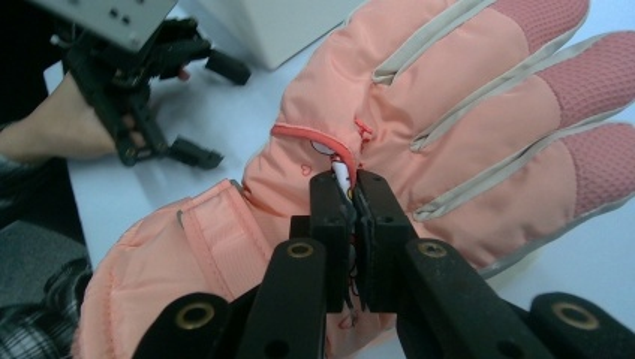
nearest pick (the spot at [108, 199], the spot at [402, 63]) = spot at [402, 63]
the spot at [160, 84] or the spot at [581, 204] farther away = spot at [160, 84]
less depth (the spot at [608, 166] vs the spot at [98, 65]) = spot at [608, 166]
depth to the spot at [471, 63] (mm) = 113
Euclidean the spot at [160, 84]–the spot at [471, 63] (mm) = 327
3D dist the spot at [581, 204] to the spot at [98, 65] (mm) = 292
